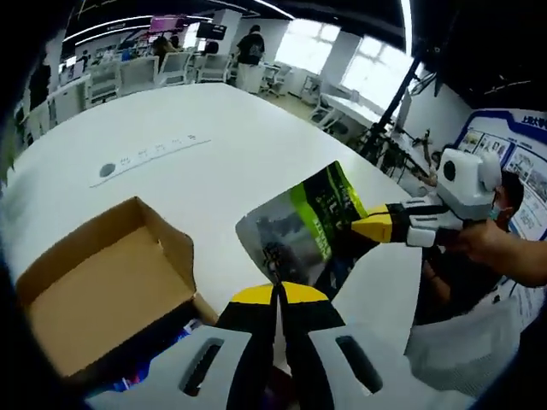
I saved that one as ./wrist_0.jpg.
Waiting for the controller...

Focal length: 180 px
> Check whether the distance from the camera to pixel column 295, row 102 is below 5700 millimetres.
Yes.
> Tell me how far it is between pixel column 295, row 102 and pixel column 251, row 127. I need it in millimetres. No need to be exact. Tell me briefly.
Straight line: 4212 millimetres.
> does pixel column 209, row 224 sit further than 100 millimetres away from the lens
Yes.
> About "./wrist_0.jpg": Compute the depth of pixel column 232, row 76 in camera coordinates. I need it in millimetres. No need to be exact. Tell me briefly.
It's about 2818 millimetres away.
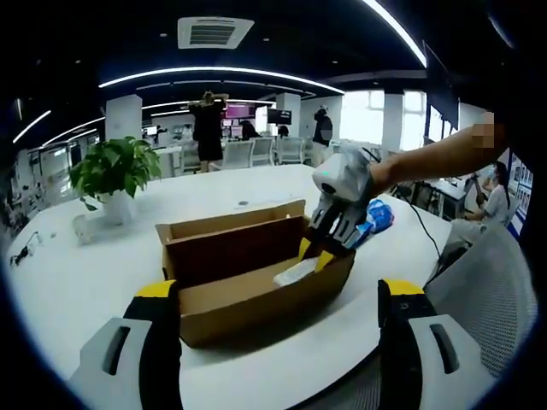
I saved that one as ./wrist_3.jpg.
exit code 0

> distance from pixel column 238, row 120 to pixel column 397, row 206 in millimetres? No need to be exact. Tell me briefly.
The distance is about 3436 millimetres.
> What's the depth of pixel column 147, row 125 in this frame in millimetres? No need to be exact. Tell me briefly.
Roughly 4666 millimetres.
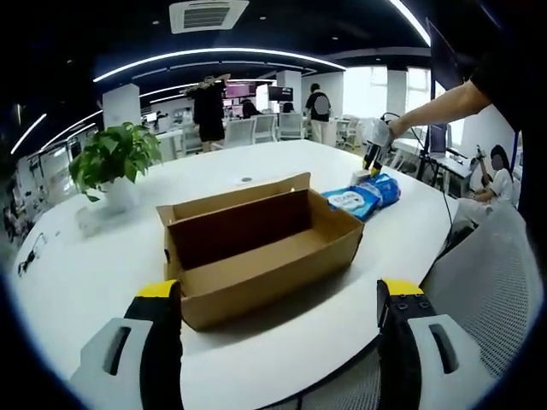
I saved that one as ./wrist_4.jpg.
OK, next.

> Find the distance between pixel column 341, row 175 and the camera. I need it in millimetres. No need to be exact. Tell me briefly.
It's 684 millimetres away.
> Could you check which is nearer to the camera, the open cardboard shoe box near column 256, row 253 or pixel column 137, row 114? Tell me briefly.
The open cardboard shoe box near column 256, row 253, it seems.
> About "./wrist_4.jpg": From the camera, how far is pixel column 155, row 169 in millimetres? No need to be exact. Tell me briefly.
Around 847 millimetres.
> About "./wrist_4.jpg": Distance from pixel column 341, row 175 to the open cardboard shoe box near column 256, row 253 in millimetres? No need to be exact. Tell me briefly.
Somewhere around 498 millimetres.
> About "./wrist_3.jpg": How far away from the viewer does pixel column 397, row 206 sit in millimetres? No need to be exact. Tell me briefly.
Approximately 682 millimetres.
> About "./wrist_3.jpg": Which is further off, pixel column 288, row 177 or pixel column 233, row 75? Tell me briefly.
Looks like pixel column 233, row 75.
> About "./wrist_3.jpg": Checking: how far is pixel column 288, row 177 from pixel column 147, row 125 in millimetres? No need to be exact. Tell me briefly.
Straight line: 6516 millimetres.
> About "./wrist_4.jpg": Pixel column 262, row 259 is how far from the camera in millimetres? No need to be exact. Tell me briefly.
Pixel column 262, row 259 sits about 320 millimetres away.
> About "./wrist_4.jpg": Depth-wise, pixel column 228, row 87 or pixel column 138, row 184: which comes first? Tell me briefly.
Pixel column 138, row 184 is closest.
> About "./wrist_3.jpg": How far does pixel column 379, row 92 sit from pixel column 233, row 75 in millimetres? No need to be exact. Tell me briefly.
I'd say 4386 millimetres.
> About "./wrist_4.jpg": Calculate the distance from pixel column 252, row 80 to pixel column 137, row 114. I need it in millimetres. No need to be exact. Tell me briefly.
approx 4315 millimetres
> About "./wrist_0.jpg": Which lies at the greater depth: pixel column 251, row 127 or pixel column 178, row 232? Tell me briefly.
Pixel column 251, row 127 is the farther one.
